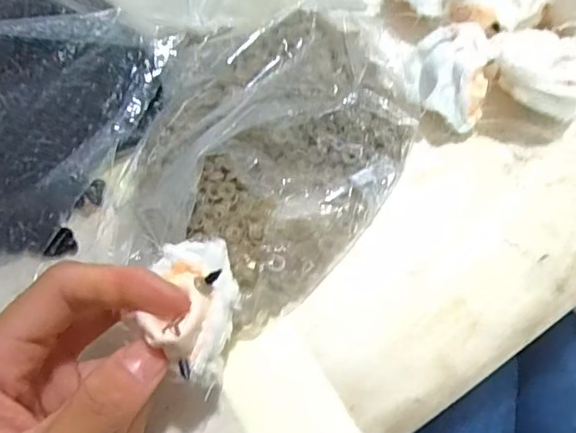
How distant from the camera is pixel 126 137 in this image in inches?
11.14

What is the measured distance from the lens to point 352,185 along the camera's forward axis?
264 millimetres

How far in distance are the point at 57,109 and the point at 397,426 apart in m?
0.245

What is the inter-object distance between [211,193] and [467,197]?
0.441ft

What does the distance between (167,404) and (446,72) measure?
0.702 ft

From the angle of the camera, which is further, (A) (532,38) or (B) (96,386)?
(A) (532,38)

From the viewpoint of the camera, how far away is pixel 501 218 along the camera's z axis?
0.262 metres

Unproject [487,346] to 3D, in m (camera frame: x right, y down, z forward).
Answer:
(0.091, 0.060, 0.237)

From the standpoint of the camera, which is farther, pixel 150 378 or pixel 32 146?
pixel 32 146

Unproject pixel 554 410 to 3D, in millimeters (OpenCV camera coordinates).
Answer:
(208, 152, 402)

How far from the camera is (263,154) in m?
0.286

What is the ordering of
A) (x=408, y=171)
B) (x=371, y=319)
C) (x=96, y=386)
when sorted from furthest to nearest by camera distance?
1. (x=408, y=171)
2. (x=371, y=319)
3. (x=96, y=386)

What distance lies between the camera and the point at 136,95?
287 mm

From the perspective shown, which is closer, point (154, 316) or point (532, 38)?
point (154, 316)

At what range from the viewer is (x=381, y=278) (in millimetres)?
259

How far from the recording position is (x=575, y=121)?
28.2 centimetres

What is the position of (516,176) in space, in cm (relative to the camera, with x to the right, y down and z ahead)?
(12.1, -2.1, 27.3)

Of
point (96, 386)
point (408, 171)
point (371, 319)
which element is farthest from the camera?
point (408, 171)

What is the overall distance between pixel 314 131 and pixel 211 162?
0.058 metres

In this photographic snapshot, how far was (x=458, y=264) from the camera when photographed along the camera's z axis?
256 millimetres

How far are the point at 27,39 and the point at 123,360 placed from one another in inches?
8.15

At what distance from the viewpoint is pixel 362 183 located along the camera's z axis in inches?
10.40

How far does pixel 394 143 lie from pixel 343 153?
0.088 feet
